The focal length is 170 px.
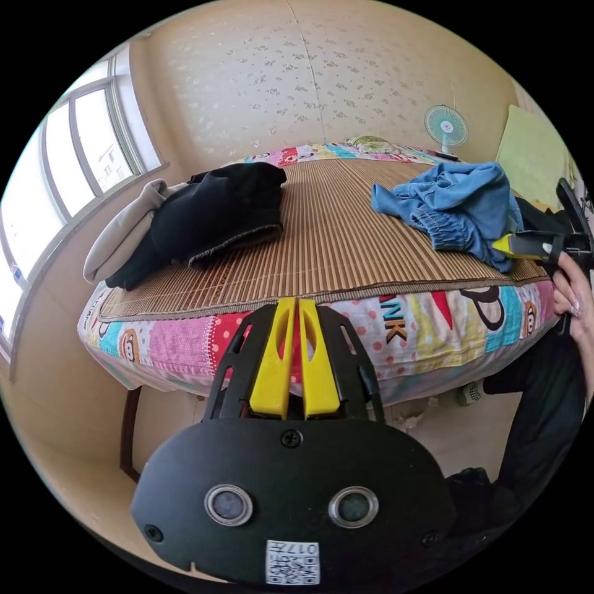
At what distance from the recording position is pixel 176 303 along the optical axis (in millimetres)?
243

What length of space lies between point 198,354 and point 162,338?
0.079m

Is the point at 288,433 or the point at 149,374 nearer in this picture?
the point at 288,433

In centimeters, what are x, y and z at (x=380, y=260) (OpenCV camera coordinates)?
(10.7, -5.8, 21.3)

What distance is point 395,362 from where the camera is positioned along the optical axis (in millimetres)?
165

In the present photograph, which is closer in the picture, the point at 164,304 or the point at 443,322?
the point at 443,322

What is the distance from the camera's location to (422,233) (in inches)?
9.52

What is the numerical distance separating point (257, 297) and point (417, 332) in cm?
19.1

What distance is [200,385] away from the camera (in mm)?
216

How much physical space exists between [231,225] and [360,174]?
51.5cm

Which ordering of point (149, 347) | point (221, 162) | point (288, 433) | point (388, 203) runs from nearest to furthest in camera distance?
point (288, 433) < point (149, 347) < point (388, 203) < point (221, 162)

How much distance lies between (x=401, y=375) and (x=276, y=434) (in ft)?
0.577

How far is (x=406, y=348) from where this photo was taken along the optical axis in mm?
163

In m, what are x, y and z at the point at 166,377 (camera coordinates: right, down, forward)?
(-0.216, 0.118, 0.218)

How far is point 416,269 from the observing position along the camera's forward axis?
19.7 cm

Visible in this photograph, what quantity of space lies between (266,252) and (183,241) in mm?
148

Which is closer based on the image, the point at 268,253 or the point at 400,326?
the point at 400,326

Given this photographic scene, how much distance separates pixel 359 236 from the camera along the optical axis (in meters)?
0.253

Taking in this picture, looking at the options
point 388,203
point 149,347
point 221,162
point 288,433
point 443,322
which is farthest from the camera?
point 221,162

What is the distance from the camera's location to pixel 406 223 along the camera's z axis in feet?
0.873

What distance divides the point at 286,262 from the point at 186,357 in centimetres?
19.1

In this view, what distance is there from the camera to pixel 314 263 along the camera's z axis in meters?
0.230

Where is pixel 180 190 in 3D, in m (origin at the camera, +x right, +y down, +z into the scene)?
(-0.273, -0.259, 0.291)
